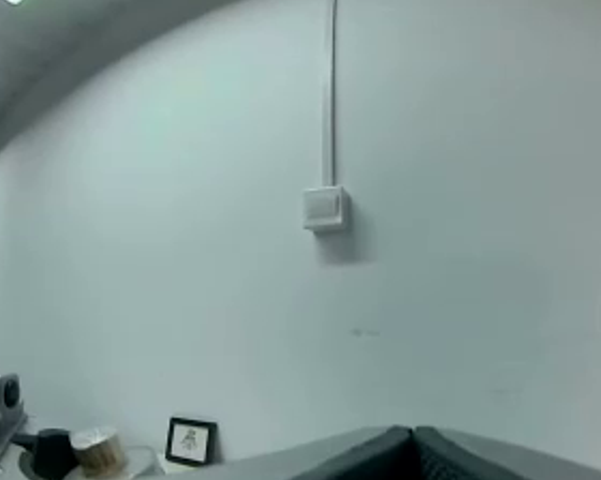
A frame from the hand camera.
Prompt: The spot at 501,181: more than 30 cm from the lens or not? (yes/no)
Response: yes

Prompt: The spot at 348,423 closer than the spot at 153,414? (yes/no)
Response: yes

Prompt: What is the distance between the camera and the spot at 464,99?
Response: 65.0 cm

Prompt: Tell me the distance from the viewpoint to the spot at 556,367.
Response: 45.5 cm

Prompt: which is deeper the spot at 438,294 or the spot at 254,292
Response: the spot at 254,292

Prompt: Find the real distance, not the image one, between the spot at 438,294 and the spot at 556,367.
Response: 28.4 cm

